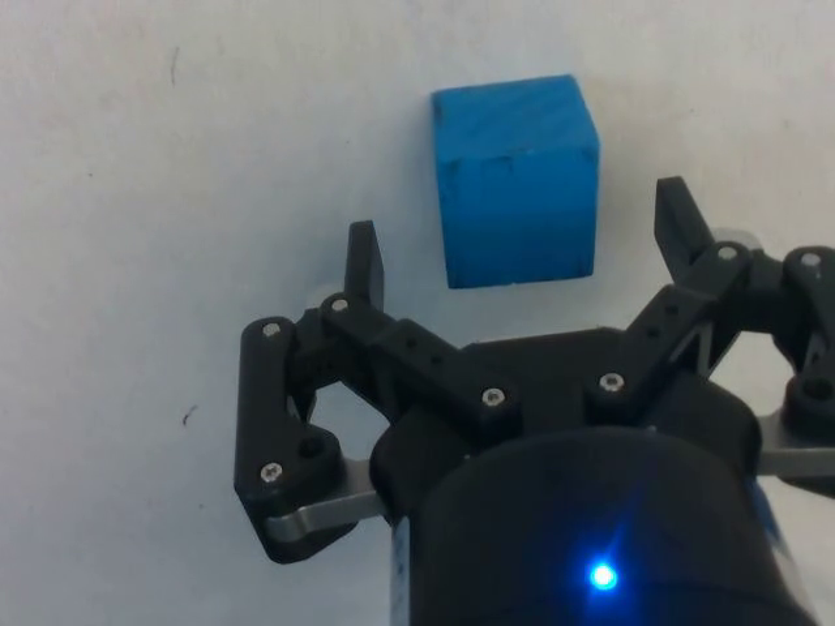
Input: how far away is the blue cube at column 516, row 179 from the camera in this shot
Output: 23.6 centimetres.
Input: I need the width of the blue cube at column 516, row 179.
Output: 4.7 centimetres or so.
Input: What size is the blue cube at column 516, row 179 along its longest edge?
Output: I make the blue cube at column 516, row 179 about 6.6 centimetres.
